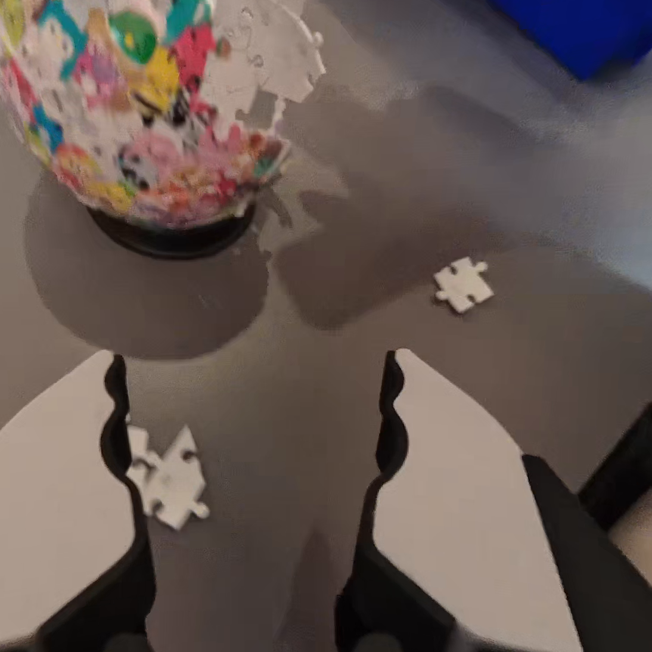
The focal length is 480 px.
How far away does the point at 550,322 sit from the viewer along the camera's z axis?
0.997 feet

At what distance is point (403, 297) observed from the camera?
0.279 meters

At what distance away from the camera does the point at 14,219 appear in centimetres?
22.5

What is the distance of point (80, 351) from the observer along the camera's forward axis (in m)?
0.208

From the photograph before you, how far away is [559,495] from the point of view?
0.084 meters

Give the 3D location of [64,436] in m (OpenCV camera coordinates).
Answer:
(-0.051, 0.021, 0.084)

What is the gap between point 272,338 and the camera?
0.797 feet

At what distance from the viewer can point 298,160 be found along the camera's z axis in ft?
0.973

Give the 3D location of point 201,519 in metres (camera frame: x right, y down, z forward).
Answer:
(-0.055, 0.085, 0.194)

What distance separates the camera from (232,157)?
6.84 inches

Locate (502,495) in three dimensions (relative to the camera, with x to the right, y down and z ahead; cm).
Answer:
(2.9, 2.9, 8.2)

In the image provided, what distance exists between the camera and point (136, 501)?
0.072m
